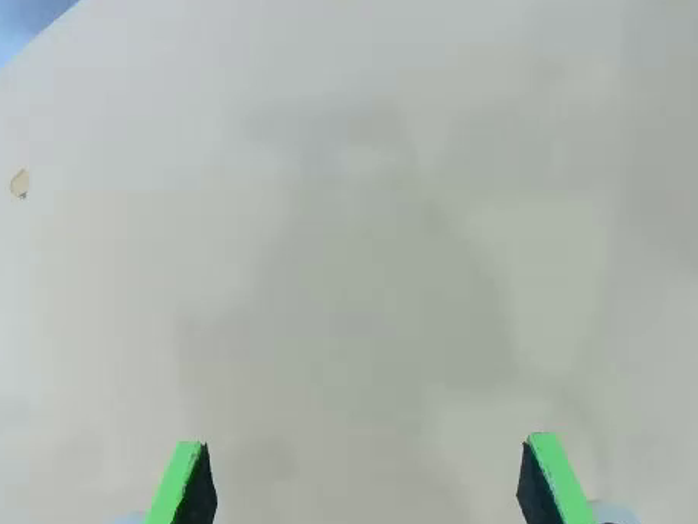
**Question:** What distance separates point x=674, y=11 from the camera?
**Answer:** 0.259 meters

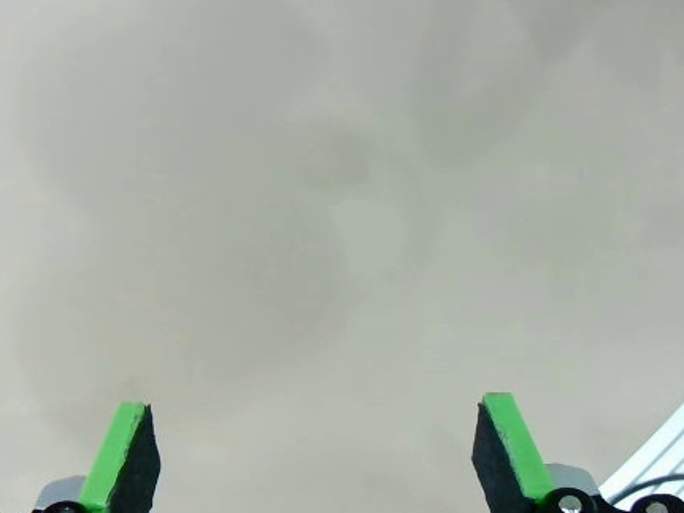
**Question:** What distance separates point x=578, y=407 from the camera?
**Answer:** 0.327 meters

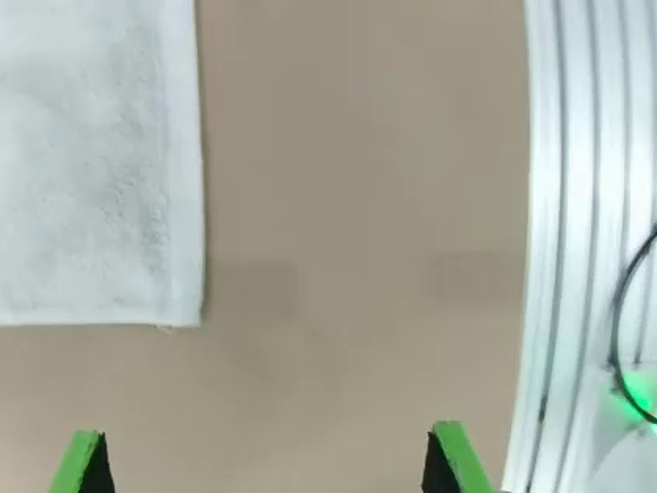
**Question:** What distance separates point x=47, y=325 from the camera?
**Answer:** 0.271 meters

